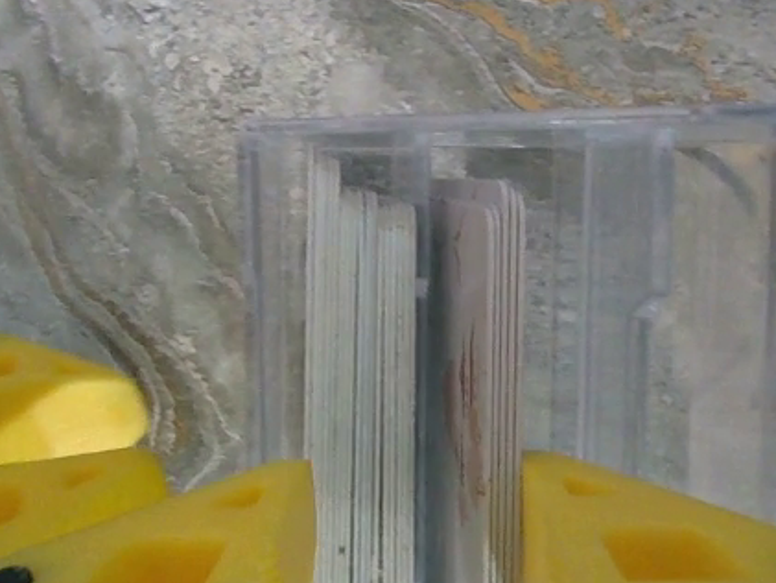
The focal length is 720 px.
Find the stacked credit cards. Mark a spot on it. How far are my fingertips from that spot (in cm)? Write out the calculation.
Where the fingertips would meet: pixel (412, 489), depth ≈ 9.3 cm
Stacked credit cards: pixel (365, 382), depth ≈ 10.0 cm
Ahead = object depth − fingertip depth = 10.0 − 9.3 = 0.7 cm
Right of the fingertips ≈ -0.6 cm
Down from the fingertips ≈ -1.2 cm
Straight-line distance = √(ahead² + right² + down²) = √(0.7² + (-0.6)² + (-1.2)²) = 1.5 cm
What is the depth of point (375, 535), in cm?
9.9
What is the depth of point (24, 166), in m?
0.188
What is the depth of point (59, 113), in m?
0.184
